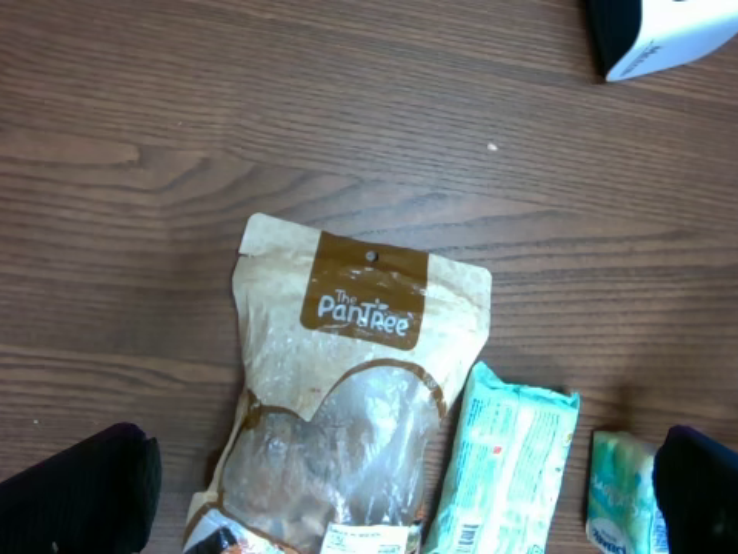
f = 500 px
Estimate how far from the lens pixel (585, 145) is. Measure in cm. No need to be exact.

33 cm

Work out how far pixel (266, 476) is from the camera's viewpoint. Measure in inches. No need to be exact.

11 in

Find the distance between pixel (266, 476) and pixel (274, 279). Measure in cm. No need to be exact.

11 cm

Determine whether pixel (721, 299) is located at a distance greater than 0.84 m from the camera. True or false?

false

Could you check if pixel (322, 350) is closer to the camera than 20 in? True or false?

true

